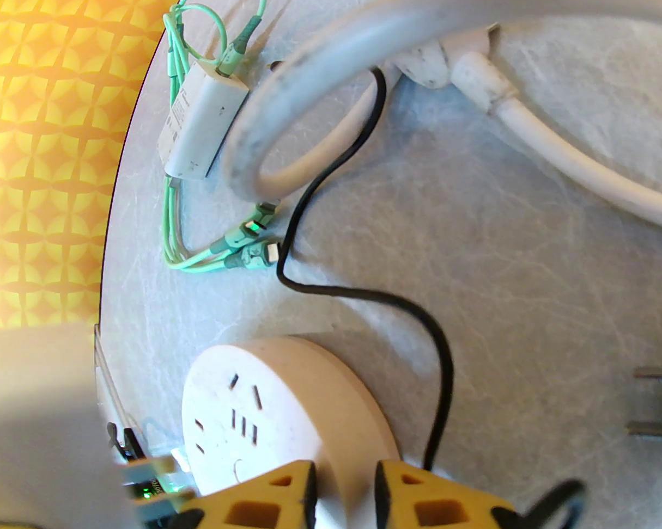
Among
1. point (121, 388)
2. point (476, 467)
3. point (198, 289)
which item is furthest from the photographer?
point (121, 388)

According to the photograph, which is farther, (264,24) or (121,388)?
(121,388)

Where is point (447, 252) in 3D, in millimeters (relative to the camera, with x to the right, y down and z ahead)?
(32, -4, 98)

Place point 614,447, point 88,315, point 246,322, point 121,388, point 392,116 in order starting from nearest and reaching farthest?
point 614,447, point 392,116, point 246,322, point 121,388, point 88,315

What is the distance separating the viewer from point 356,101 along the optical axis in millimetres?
124

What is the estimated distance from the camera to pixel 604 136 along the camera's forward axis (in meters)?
0.067

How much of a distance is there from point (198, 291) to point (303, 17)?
0.159m

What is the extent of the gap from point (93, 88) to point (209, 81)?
34.6cm

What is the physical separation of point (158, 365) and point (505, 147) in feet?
0.846

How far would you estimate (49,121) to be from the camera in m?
0.324

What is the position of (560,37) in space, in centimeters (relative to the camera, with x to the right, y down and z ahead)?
(6.6, -6.7, 7.2)

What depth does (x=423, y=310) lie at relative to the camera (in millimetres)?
102

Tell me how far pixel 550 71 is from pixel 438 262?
6.7 centimetres

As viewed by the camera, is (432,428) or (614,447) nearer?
(614,447)

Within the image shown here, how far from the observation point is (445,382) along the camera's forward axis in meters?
0.096

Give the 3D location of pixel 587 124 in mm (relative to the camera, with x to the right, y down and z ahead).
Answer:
(66, -37, 70)

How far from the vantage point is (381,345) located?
11.2 centimetres

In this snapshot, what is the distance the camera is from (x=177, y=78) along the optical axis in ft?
0.676

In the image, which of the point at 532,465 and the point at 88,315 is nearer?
the point at 532,465

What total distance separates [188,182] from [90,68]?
0.328m

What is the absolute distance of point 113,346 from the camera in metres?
0.355

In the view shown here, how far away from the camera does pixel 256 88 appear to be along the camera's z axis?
0.558ft

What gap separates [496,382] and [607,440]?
1.46 inches
